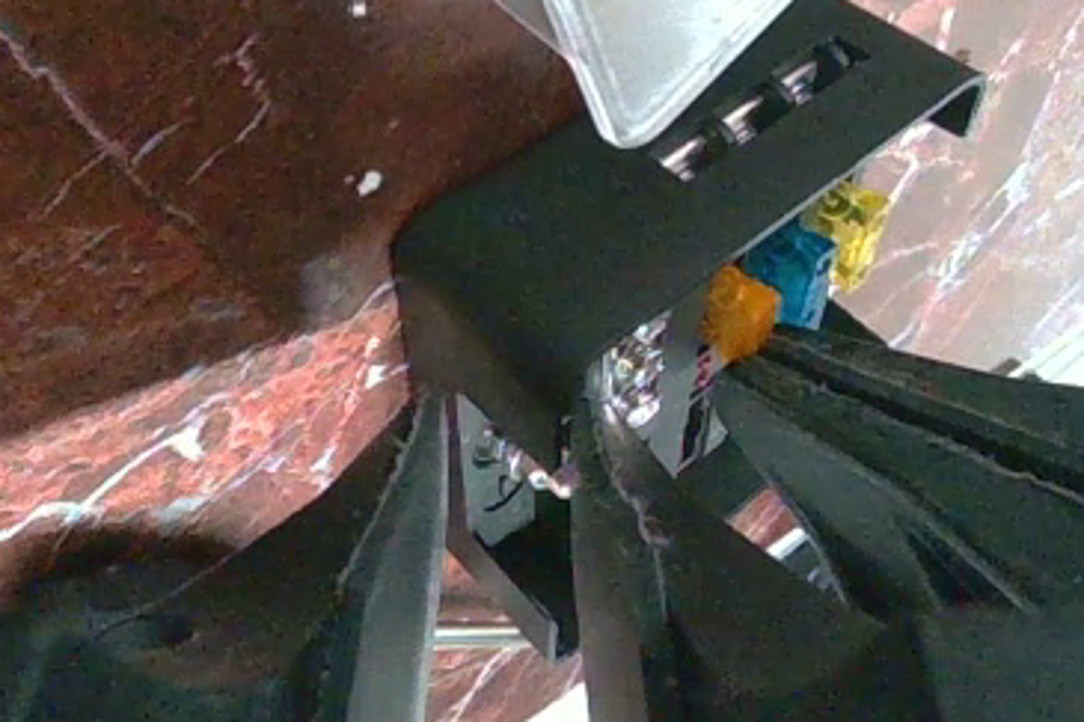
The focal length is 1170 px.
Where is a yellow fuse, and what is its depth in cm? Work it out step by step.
Pixel: (853, 215)
Endpoints: (807, 224), (875, 246)
Apparent span = √((875 - 807)² + (246 - 224)²) = 71 px
Real span ≈ 1.1 cm
Depth = focal length × real span / apparent span = 1170 × 1.1 / 71 = 18.1 cm
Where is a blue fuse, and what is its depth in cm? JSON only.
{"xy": [794, 259], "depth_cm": 16.9}
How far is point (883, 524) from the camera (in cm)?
14.7
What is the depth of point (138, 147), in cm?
11.4
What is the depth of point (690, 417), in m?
0.186
